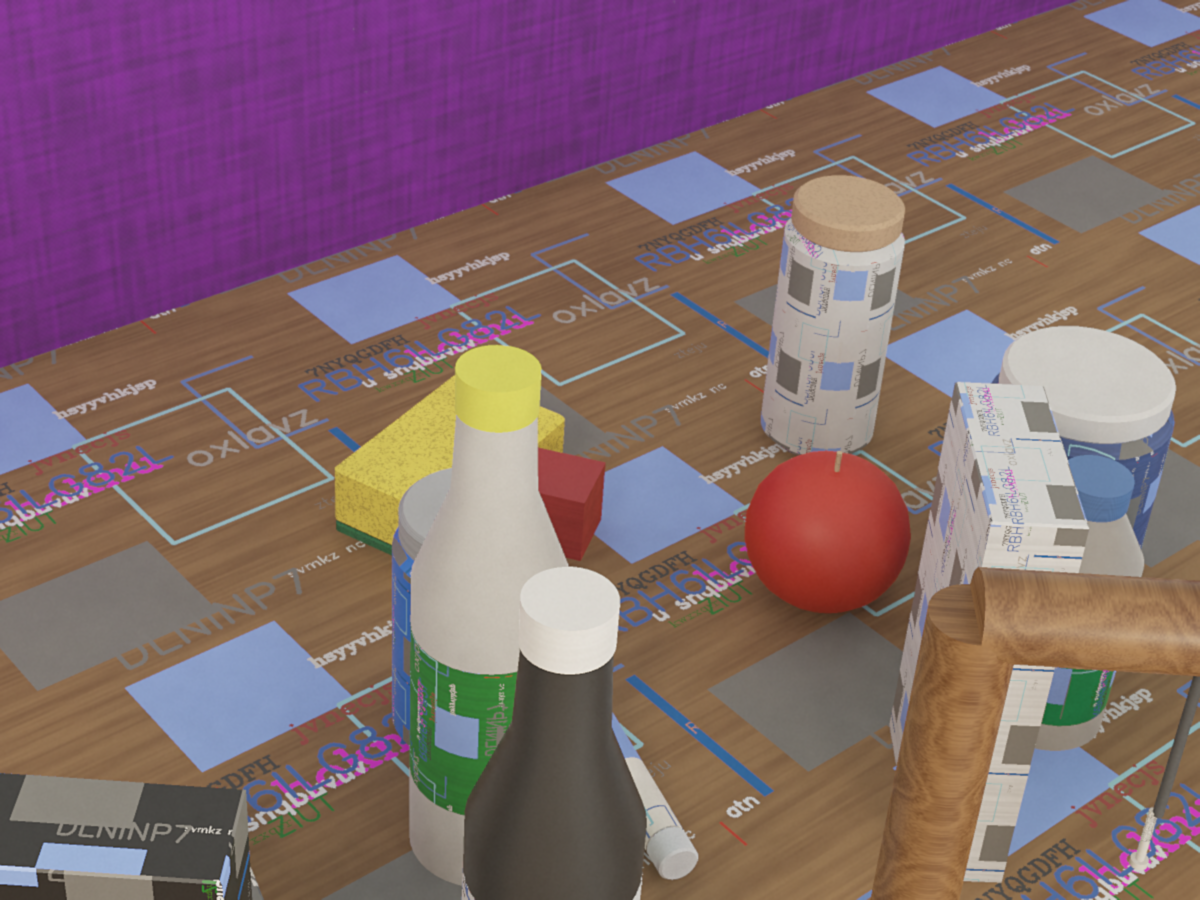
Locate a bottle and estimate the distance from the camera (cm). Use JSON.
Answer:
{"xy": [474, 596], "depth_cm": 74.7}

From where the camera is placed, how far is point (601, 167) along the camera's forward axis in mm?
1338

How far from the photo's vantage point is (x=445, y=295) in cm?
119.8

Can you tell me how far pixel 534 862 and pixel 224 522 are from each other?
1.348 ft

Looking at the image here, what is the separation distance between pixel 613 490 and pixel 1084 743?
272 millimetres

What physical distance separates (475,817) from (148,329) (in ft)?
1.849

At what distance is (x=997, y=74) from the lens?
1.491m

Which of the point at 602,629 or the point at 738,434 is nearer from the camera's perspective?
the point at 602,629

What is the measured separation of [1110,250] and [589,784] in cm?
75.7

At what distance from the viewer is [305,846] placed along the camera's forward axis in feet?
2.764

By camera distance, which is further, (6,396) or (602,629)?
(6,396)

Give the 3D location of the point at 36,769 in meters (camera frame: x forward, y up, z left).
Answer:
(0.869, -0.135, 0.238)

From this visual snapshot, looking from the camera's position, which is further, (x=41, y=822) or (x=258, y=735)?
(x=258, y=735)

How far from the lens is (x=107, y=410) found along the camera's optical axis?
1.085 m

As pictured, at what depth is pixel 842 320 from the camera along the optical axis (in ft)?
3.374

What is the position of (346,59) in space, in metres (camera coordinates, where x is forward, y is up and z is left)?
(1.163, 0.221, 0.143)

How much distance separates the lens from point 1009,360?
0.930 meters

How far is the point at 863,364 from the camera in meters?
1.048
